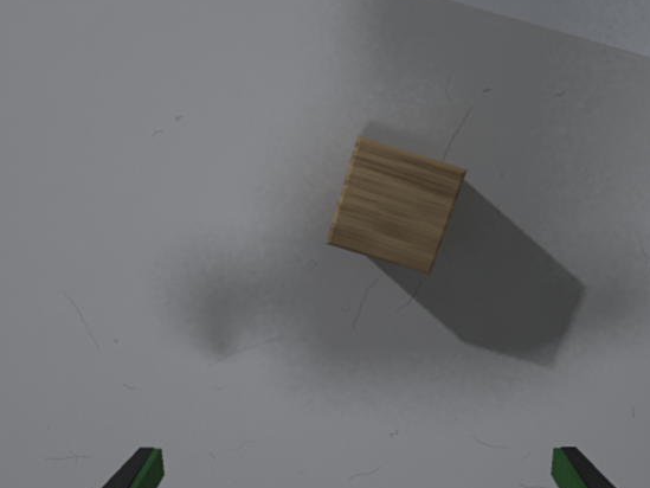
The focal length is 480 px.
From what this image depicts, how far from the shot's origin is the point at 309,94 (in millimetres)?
134

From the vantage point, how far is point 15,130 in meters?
0.142

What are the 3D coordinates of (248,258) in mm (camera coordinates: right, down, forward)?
(-23, 4, 145)

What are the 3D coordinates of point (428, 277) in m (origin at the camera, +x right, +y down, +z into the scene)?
(0.031, 0.010, 0.142)

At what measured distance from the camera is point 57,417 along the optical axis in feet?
0.526

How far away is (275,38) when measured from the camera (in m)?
0.132

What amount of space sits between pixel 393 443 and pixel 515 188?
8.9 centimetres

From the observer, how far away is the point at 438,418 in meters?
0.151

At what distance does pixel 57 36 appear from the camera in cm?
13.6

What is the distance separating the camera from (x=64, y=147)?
0.142 m

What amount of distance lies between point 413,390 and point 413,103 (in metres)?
0.087

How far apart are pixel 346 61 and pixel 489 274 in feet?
0.241

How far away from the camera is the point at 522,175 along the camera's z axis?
0.439ft

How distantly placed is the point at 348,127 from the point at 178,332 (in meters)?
0.081
